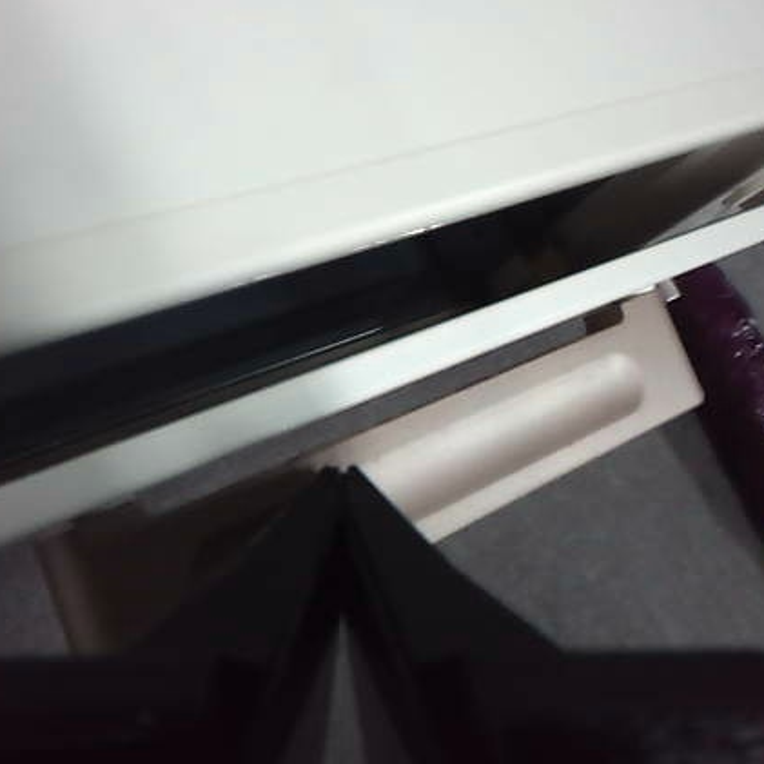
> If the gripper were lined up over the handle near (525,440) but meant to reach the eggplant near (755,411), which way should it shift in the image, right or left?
Right.
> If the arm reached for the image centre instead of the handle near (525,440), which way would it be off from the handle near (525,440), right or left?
Left.
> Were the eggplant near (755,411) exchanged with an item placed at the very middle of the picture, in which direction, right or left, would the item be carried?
Right.
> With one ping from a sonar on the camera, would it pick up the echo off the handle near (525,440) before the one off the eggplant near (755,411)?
Yes.
